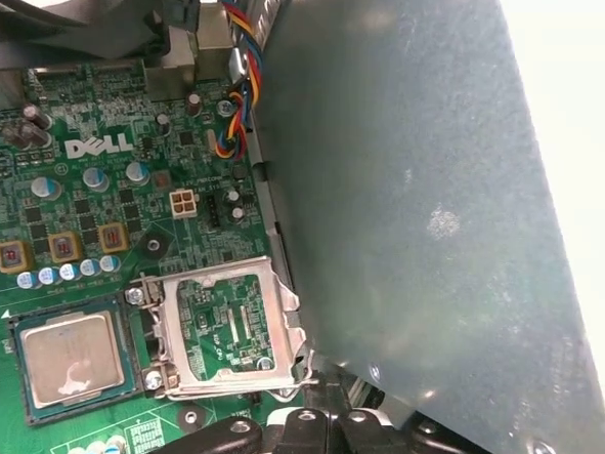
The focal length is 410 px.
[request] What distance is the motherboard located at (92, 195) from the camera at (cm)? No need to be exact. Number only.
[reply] 17
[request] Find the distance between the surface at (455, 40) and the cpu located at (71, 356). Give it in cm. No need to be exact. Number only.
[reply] 16
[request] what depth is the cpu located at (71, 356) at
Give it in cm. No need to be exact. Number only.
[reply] 15
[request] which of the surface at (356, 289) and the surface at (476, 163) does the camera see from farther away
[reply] surface at (356, 289)
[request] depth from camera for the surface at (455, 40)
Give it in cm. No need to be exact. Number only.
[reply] 7
